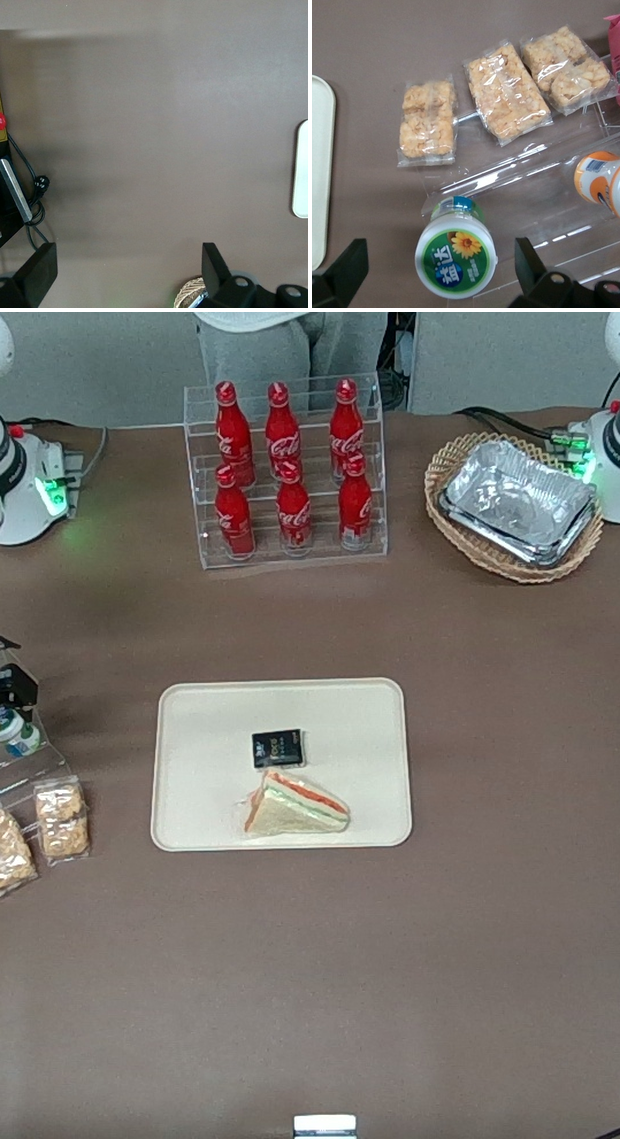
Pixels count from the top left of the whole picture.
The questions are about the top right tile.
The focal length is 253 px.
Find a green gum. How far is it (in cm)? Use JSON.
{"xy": [456, 255], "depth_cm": 16.5}
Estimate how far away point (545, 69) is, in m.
0.291
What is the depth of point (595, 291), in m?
0.093
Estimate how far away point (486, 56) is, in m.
0.309
